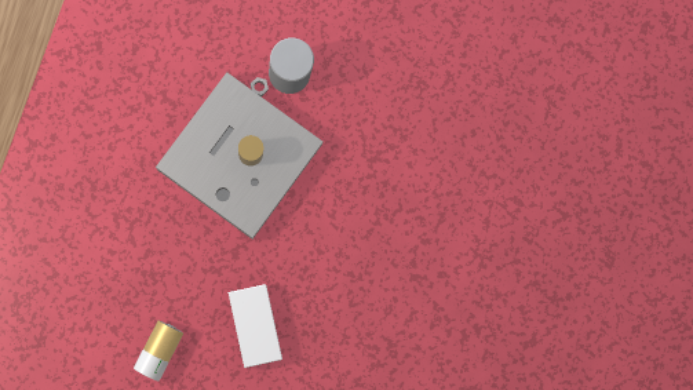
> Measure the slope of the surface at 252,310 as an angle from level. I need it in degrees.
0 degrees
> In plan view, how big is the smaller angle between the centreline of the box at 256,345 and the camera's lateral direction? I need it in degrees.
77 degrees
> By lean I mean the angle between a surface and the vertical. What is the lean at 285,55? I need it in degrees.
90 degrees
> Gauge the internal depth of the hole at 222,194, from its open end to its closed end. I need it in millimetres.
16 mm
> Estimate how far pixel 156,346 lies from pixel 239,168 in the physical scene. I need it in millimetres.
223 mm
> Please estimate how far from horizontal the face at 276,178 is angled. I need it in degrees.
0 degrees
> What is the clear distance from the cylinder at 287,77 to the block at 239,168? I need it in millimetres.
23 mm
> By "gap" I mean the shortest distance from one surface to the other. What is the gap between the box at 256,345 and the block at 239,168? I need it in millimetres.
55 mm
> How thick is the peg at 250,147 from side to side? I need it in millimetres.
28 mm
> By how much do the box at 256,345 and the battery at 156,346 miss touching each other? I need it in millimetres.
60 mm
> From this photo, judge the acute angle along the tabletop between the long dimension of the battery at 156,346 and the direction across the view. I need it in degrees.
63 degrees
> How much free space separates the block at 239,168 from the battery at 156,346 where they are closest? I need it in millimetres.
134 mm
